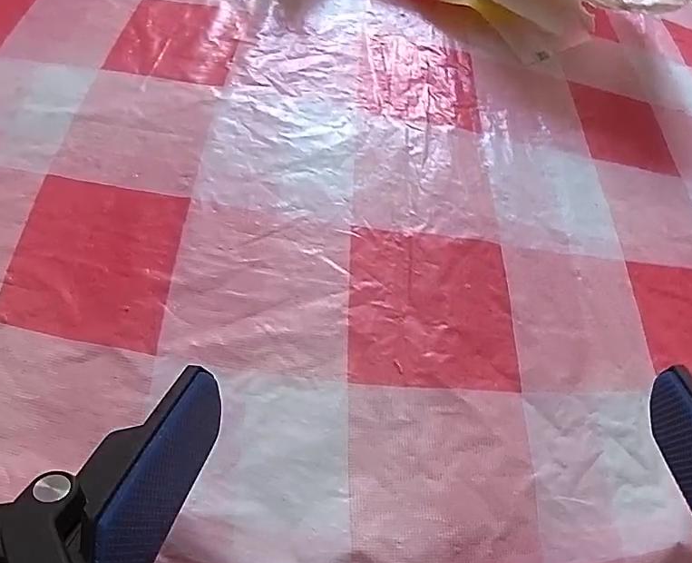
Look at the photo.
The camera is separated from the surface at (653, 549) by 0.138 m.
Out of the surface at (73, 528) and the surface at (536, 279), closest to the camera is the surface at (73, 528).
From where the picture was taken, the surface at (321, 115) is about 0.210 m away.
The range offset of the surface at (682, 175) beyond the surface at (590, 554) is 0.099 m.
